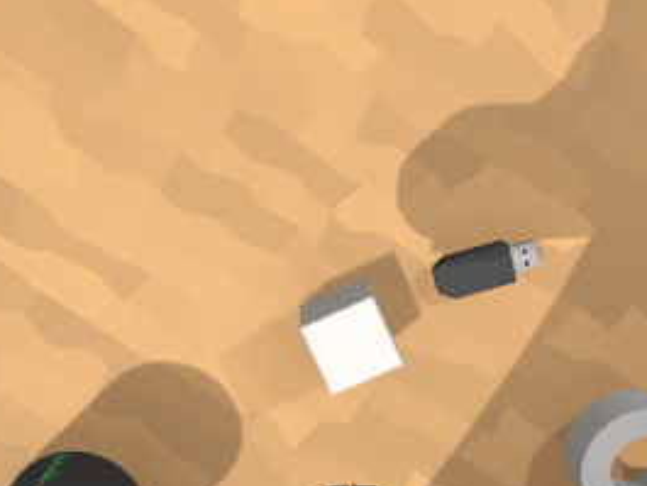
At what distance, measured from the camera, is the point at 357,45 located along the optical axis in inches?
10.78

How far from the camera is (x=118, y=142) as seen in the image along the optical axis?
0.916 ft

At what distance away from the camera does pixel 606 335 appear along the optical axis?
0.30 m

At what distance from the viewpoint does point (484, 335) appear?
30.1 centimetres

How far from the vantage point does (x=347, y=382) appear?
270mm

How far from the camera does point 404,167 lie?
28.5 cm

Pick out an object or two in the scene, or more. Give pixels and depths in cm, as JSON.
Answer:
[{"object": "plug", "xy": [484, 267], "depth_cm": 28.5}, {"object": "cube", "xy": [347, 335], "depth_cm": 26.6}]

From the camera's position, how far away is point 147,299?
29.3cm
